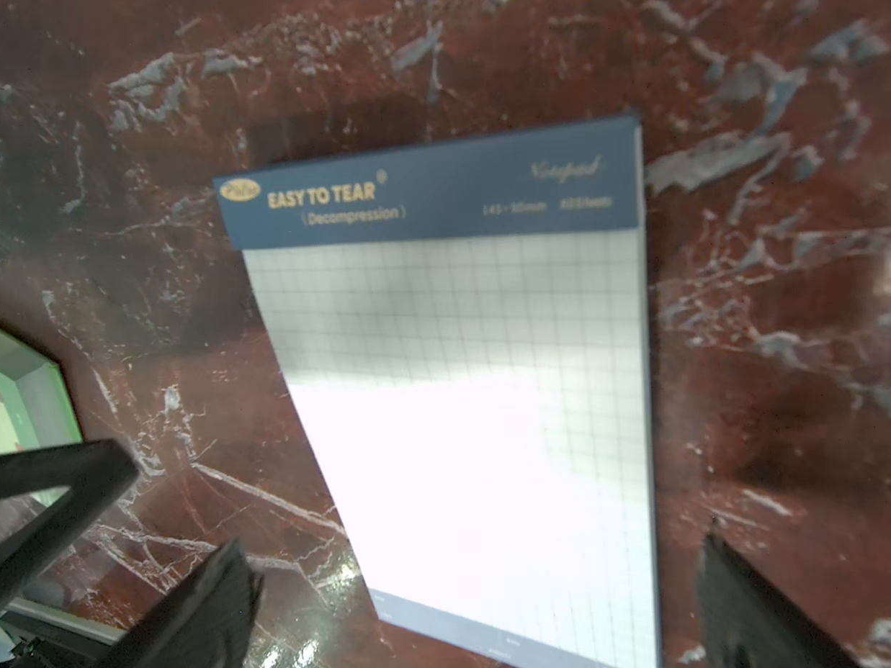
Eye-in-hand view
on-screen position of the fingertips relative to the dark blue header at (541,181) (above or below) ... below
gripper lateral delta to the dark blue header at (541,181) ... 12 millimetres to the right
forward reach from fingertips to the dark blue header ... 22 millimetres
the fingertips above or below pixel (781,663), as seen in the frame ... above
